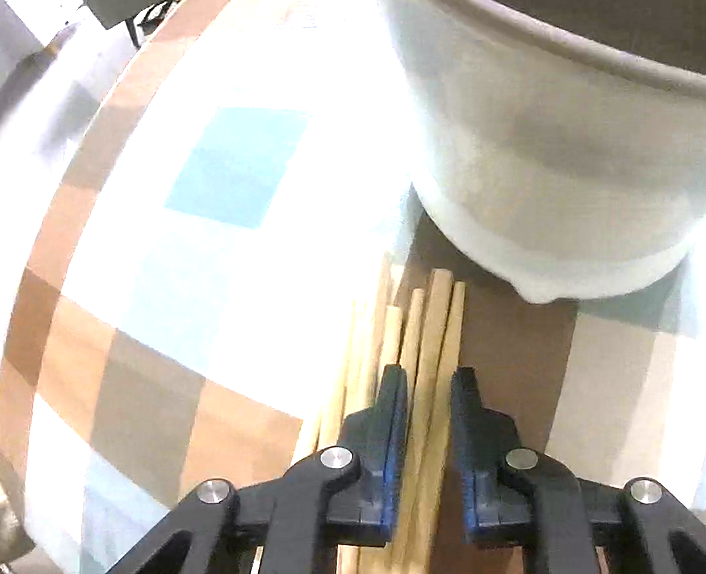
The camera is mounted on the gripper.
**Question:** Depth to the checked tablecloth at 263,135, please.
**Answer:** It's roughly 6.0 in from the lens.

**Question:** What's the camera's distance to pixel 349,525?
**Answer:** 2.7 in from the camera.

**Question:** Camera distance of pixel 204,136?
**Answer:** 6.3 in, roughly.

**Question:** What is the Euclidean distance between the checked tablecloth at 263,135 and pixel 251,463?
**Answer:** They're about 4.7 in apart.

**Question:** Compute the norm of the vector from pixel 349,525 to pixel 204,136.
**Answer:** Just about 6.2 in.

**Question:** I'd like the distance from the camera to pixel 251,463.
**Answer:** 4.6 in from the camera.

